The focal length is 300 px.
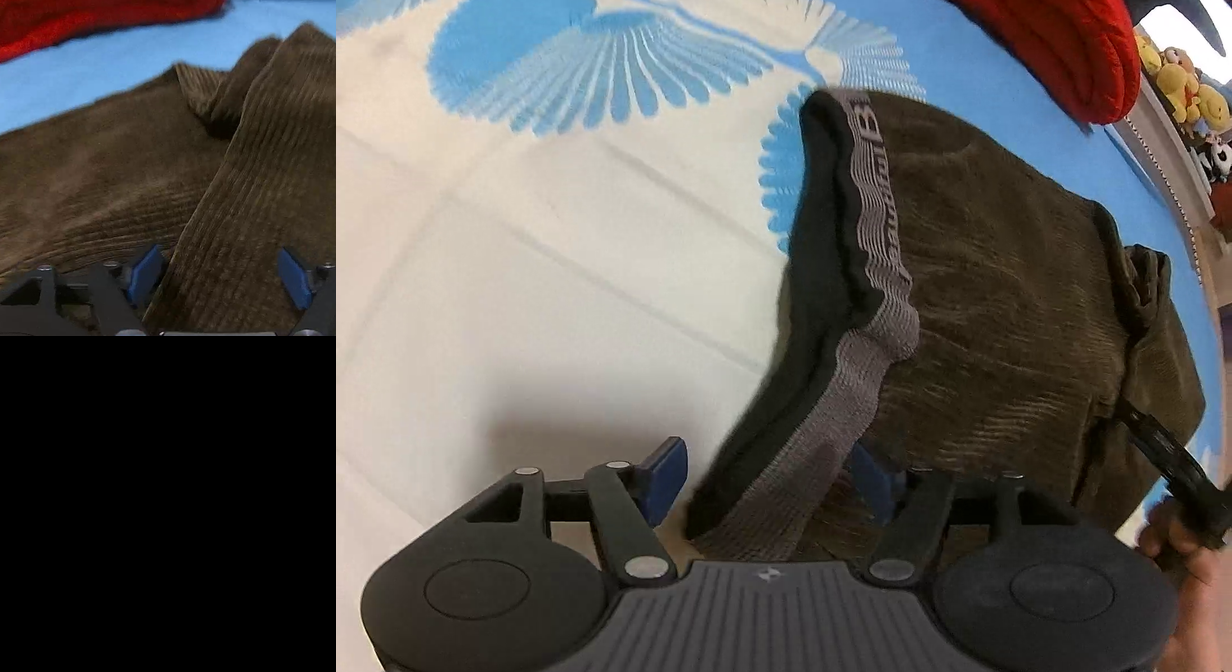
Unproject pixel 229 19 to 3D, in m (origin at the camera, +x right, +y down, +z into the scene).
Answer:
(0.104, -0.276, 0.501)

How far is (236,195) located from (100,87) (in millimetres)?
291

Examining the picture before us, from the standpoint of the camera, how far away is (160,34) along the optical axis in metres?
0.49

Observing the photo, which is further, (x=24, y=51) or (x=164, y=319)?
(x=24, y=51)

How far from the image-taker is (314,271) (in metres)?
0.09

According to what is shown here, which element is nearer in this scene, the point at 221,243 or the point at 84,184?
the point at 221,243

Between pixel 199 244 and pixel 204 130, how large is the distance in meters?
0.12

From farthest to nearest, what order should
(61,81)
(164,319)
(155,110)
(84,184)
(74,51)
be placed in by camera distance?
1. (74,51)
2. (61,81)
3. (155,110)
4. (84,184)
5. (164,319)

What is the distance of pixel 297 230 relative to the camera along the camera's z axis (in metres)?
0.13

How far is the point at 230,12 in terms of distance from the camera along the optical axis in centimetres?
53.6

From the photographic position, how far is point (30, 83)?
17.81 inches

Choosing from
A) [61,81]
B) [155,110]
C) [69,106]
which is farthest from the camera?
[61,81]

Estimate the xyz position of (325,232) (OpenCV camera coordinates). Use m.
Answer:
(0.077, 0.032, 0.131)

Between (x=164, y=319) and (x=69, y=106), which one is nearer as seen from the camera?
(x=164, y=319)

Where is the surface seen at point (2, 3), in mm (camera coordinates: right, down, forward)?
(-395, -368, 534)

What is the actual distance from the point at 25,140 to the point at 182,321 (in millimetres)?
254

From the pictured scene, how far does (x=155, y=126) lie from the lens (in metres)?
0.26

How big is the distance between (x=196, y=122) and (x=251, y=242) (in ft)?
0.45

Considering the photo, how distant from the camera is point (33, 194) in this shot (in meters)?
0.23

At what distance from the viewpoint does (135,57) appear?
0.44 metres

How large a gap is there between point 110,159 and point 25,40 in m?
0.55

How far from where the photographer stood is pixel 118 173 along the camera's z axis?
0.22m

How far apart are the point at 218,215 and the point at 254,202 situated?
1.9 centimetres
